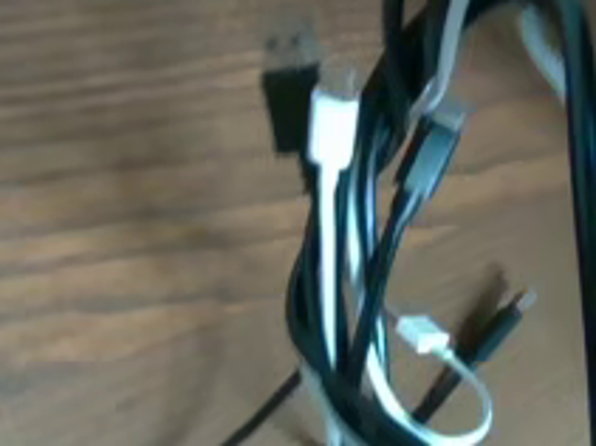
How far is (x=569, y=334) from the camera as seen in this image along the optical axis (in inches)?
16.43

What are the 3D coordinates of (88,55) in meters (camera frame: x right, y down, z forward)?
(-0.069, -0.055, 0.325)

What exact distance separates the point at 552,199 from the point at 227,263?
0.174 metres

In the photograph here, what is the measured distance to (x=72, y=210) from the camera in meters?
0.311

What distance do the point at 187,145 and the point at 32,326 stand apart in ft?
0.279

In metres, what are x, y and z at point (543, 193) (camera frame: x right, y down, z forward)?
(0.115, -0.014, 0.425)

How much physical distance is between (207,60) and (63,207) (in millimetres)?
79

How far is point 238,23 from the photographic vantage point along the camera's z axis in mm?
358

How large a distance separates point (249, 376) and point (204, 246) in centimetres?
4.9

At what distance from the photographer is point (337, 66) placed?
0.378m

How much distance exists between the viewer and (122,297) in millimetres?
313

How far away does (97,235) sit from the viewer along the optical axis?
0.313 metres

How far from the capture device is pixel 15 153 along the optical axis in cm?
30.6

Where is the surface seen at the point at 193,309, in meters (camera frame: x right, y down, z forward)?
(-0.036, 0.031, 0.325)

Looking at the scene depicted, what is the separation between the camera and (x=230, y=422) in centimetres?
32.3

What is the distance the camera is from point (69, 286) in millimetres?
304
